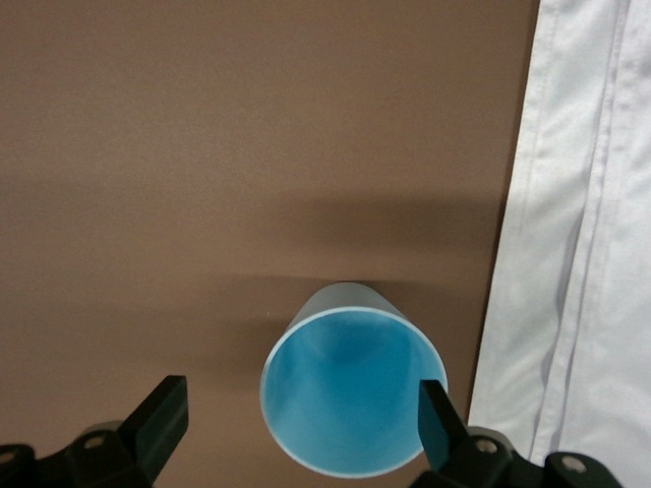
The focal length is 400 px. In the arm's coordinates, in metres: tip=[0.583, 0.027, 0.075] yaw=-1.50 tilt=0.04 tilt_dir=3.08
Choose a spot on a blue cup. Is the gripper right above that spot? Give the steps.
Blue cup: at (353, 391)
Going straight down, the gripper lands at: (312, 333)
Gap right in the image: about 0.023 m
Gap up in the image: about -0.027 m
Image right, in the arm's axes = (cos(yaw), sin(yaw)) = (cos(-1.50), sin(-1.50)) = (0.071, -0.997)
Image up, in the arm's axes = (-sin(yaw), cos(yaw)) = (0.997, 0.071)
Move = gap right * image right + gap up * image up = 0.023 * (0.071, -0.997) + (-0.027) * (0.997, 0.071) = (-0.025, -0.025) m
New position = tip + move = (0.583, 0.027) + (-0.025, -0.025) = (0.558, 0.002) m
Distance to move = sqrt((-0.025)^2 + (-0.025)^2) = 0.035 m
Lined up (within 0.02 m)? 0.035 >= 0.02, so no
